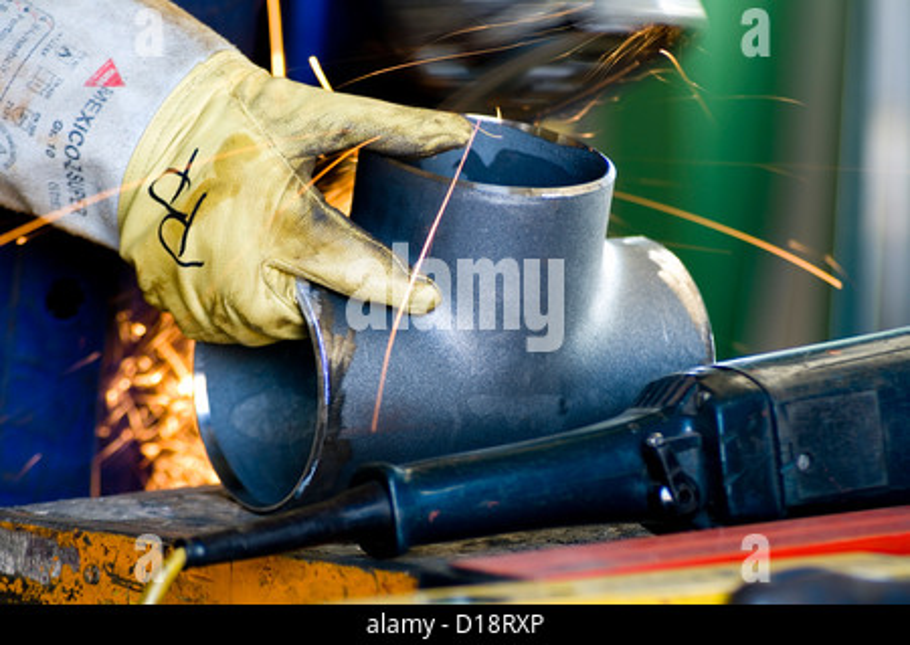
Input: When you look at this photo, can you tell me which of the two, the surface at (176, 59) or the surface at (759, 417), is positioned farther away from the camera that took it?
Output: surface at (176, 59)
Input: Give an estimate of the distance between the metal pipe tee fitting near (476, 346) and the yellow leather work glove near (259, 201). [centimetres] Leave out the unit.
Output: 11.8
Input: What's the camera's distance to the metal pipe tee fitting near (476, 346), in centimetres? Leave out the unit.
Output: 72.1
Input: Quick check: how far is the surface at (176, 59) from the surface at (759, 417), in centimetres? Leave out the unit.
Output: 33.2
